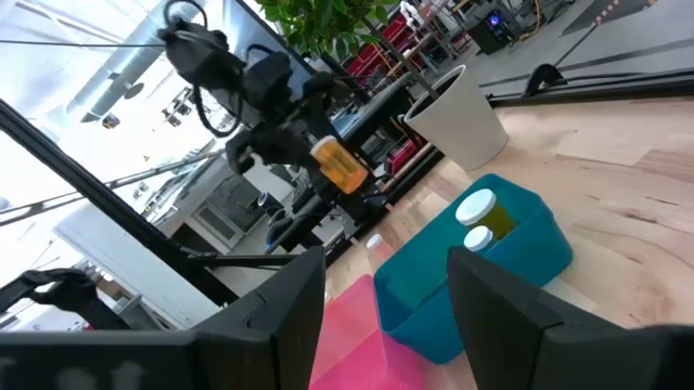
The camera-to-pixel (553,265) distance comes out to 31 cm.
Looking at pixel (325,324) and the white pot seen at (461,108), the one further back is the white pot seen at (461,108).
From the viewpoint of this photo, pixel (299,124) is 49 cm away.
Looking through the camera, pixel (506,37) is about 423 cm away.
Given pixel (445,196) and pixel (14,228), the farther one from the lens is pixel (14,228).
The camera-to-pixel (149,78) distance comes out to 388 cm.
